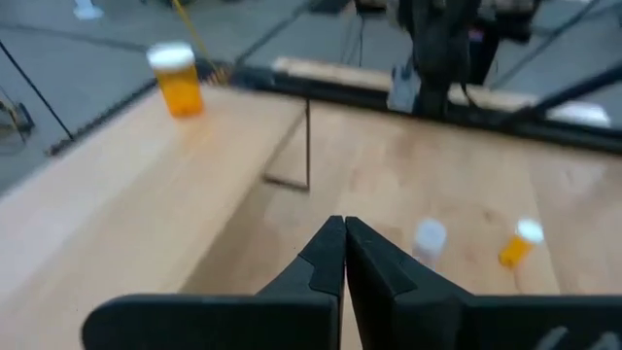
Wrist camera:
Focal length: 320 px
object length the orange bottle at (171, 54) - 78 millimeters
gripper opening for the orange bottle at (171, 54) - 39 millimeters
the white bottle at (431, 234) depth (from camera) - 354 millimeters
